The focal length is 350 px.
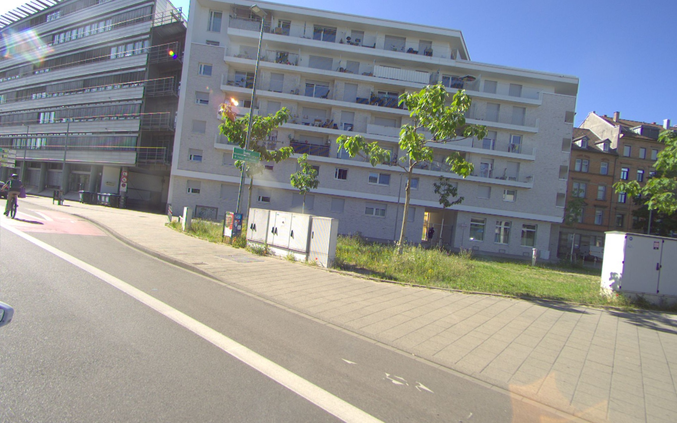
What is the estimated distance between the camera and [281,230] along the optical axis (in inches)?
439

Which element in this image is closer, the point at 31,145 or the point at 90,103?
the point at 90,103

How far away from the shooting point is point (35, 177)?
1871 inches

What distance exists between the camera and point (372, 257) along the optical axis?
11.8 m

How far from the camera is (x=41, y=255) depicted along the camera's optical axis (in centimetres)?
781

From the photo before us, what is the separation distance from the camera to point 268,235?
11.7m

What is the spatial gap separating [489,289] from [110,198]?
127 feet

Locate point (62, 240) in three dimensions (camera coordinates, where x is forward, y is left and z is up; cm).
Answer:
(1078, 858, -57)

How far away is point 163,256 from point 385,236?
1106 inches

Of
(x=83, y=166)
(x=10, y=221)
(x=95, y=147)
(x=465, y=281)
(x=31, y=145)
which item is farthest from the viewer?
(x=31, y=145)

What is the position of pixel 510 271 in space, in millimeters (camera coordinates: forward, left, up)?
(15827, -7727, -2227)

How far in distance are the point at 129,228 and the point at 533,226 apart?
41128 millimetres

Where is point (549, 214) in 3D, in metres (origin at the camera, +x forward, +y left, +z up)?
(36.08, -21.74, 0.69)

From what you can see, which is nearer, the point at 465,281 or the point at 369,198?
the point at 465,281

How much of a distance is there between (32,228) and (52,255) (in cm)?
674

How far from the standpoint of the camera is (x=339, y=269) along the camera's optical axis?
31.4 ft

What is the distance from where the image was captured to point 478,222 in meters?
39.6

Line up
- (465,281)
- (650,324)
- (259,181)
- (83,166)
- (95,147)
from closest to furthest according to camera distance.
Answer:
(650,324), (465,281), (259,181), (95,147), (83,166)

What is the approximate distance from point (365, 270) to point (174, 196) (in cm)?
3032

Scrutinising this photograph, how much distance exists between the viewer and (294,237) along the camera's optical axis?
1069 centimetres

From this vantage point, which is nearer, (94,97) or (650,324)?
(650,324)

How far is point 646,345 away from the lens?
576 centimetres

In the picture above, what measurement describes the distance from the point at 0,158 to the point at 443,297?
185 feet
